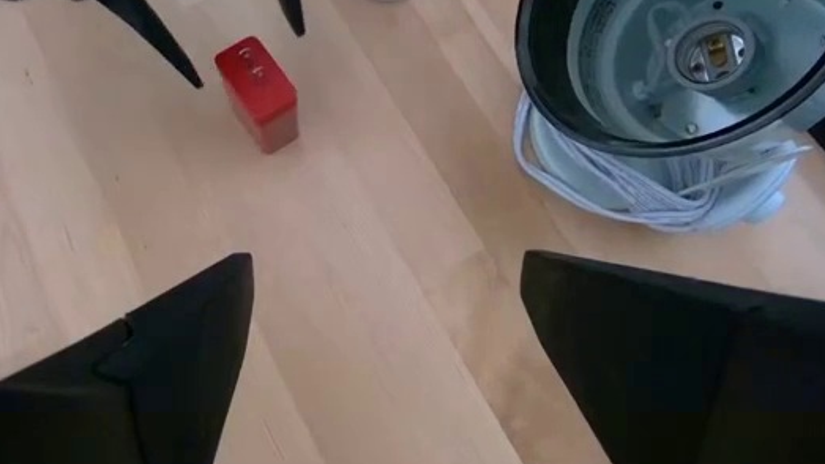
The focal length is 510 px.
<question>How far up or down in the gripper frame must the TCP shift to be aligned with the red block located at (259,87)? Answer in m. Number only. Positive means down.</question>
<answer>-0.011</answer>
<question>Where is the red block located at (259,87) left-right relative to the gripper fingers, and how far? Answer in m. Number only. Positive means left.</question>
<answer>+0.058</answer>
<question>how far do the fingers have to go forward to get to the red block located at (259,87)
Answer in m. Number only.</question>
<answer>0.180</answer>
